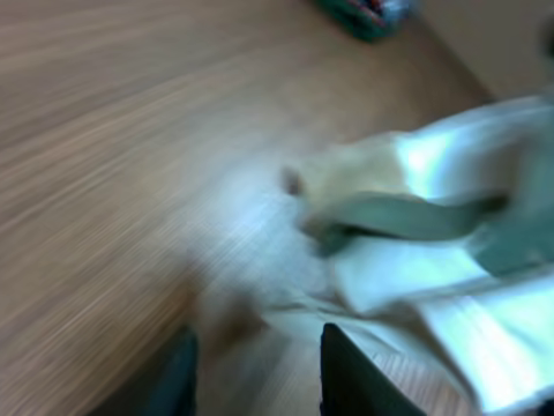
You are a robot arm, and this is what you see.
[INFO] greater camera distance (the point at <91, 230>, the point at <40, 340>): the point at <91, 230>
[INFO] farther target (the point at <2, 93>, the point at <264, 29>): the point at <264, 29>
[INFO] the point at <16, 197> depth from viewpoint: 8.8 inches
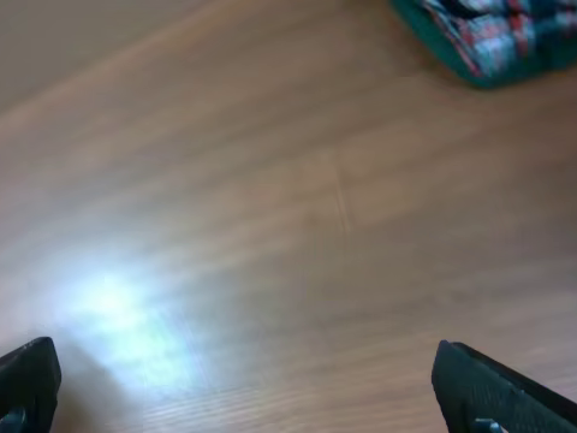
[INFO] greater camera distance (the point at <567, 265>, the point at <381, 33>): the point at <381, 33>
[INFO] farther target (the point at <259, 104>, the point at <406, 148>): the point at <259, 104>
[INFO] the point at <533, 393> depth from viewpoint: 2.7 inches
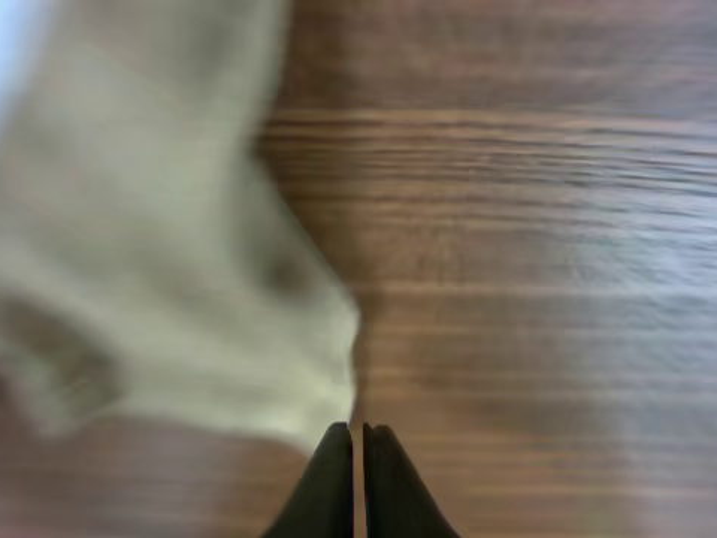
[INFO] greater camera distance (the point at <477, 254>, the point at <463, 390>): the point at <463, 390>
[INFO] farther target (the point at <144, 90>, the point at <81, 260>): the point at <81, 260>
[INFO] the point at <289, 136> depth from viewpoint: 3.2 inches
